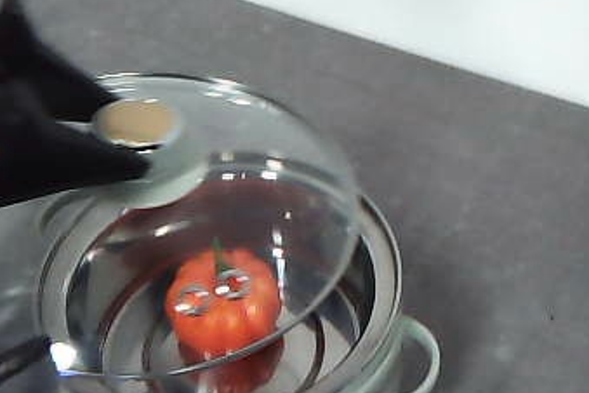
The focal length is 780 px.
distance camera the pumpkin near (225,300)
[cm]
53.0 cm
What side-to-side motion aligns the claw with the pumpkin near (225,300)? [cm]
Left: 7.3 cm
